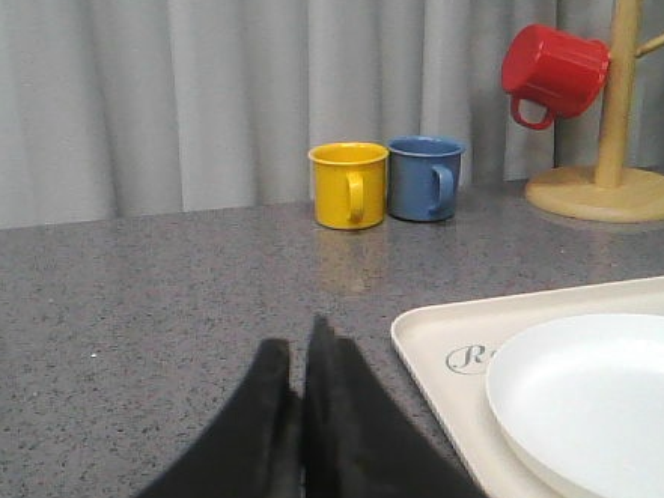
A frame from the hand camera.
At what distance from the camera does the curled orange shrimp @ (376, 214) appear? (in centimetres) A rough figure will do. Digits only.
Not in the image.
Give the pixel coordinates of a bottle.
Not in view.
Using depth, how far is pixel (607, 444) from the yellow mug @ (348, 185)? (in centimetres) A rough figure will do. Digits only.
35
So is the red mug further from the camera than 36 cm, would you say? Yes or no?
Yes.
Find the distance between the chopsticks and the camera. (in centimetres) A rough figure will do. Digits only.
Not visible.
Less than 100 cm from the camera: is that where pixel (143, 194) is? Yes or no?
Yes.
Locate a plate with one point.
(651, 420)
